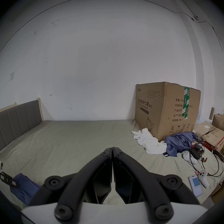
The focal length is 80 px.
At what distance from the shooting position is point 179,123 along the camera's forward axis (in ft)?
1.821

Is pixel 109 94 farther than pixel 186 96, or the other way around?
pixel 109 94

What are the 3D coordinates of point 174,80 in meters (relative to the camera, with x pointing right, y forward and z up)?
(1.028, 1.038, 0.520)

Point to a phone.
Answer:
[196, 188]

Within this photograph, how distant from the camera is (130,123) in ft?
3.288

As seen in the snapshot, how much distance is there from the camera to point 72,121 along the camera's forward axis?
1.095 metres

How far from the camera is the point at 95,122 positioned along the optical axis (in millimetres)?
1065

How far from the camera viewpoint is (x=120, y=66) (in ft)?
3.235

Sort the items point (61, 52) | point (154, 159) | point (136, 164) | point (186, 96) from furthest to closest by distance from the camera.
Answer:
point (61, 52) > point (186, 96) > point (154, 159) > point (136, 164)

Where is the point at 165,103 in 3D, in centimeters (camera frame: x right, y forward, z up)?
(38.3, 50.8, 5.7)

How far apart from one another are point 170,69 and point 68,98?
5.360 feet

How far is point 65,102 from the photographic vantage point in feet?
3.527

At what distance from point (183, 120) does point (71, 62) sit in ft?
4.811

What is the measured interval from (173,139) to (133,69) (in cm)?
95.8

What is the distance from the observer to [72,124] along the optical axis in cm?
100.0

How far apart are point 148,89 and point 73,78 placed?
3.116 feet

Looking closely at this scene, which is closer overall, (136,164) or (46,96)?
(136,164)

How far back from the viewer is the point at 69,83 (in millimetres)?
1008
